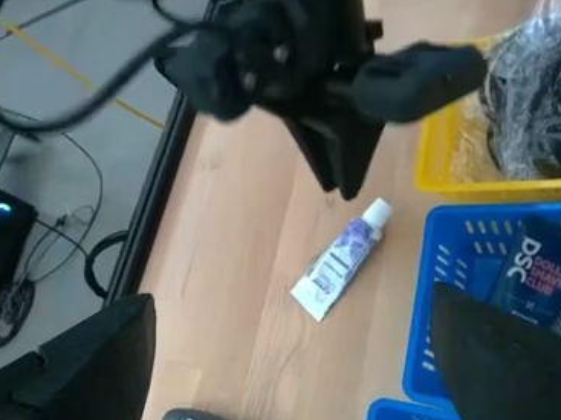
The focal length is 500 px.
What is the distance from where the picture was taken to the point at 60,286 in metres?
2.065

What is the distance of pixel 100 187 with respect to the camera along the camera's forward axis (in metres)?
2.235

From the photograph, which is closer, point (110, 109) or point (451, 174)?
point (451, 174)

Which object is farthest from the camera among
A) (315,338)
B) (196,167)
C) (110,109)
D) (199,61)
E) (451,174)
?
(110,109)

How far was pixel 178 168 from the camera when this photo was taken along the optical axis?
1.795 ft

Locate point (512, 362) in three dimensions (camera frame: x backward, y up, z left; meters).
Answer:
(-0.080, -0.024, -0.036)

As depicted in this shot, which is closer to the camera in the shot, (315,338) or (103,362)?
(103,362)

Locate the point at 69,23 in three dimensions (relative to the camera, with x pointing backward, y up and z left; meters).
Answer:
(-3.331, 1.293, 1.466)

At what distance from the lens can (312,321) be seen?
0.378 metres

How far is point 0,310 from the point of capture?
7.400ft

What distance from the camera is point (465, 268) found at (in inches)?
12.66

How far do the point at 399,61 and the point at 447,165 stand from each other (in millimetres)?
135

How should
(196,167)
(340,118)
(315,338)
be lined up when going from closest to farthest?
(340,118)
(315,338)
(196,167)

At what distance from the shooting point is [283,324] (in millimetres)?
390

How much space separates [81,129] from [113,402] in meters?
2.741

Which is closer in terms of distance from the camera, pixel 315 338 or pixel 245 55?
pixel 245 55

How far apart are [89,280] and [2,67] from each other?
2.920m

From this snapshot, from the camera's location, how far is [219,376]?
0.400 meters

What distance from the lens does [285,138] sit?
1.572 feet

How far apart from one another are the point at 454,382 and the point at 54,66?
356.4cm

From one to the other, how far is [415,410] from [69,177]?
246.9cm

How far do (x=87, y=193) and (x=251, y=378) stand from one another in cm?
209.6

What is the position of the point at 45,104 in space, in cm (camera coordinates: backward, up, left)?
(-297.8, 65.7, 146.9)
